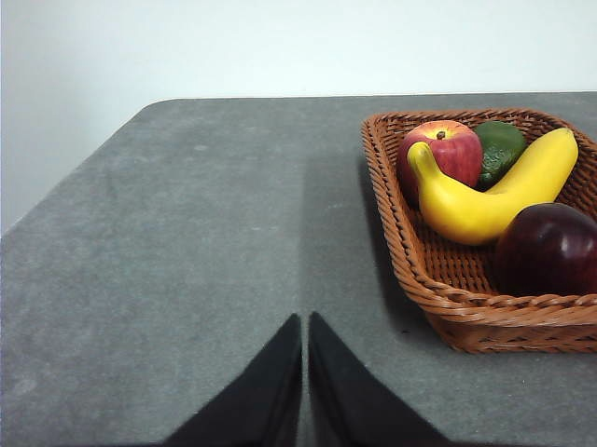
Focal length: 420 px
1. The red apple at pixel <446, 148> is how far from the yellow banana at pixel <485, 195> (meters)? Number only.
0.052
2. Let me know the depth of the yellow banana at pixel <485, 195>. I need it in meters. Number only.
0.306
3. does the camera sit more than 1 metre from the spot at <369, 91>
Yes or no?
no
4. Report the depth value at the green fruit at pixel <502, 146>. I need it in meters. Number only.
0.375
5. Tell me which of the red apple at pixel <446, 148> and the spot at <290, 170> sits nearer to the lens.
red apple at pixel <446, 148>
